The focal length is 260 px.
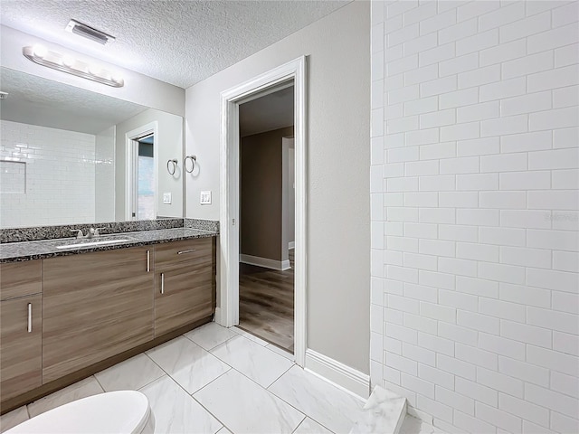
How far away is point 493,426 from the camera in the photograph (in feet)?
3.72

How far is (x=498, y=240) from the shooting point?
111cm

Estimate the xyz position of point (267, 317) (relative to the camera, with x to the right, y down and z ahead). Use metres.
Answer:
(-0.22, 1.02, 2.64)

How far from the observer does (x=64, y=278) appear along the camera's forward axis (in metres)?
1.56

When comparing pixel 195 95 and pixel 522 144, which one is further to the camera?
pixel 195 95

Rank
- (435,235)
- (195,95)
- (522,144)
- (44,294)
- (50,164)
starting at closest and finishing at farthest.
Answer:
(522,144), (435,235), (44,294), (50,164), (195,95)

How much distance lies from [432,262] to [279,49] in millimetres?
1789

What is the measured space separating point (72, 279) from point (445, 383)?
7.00 ft

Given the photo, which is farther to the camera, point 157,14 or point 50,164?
point 50,164

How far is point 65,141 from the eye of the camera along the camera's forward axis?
2.06 metres

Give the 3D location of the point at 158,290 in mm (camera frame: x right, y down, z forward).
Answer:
(-1025, 578, 2043)

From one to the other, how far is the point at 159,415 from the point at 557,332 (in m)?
1.88

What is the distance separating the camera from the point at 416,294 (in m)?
1.32

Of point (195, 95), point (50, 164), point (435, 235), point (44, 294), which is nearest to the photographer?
point (435, 235)

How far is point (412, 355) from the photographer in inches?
52.6

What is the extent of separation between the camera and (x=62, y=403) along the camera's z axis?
4.89 ft

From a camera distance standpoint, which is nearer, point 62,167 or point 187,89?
point 62,167

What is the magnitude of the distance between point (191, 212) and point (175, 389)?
1593 mm

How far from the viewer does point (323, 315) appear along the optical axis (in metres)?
1.73

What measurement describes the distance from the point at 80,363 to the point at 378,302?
1869mm

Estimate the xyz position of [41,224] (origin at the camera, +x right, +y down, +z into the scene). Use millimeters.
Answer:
(-1820, 56, 1910)

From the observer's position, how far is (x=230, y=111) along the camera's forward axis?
2338 mm

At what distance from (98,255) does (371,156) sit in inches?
71.4
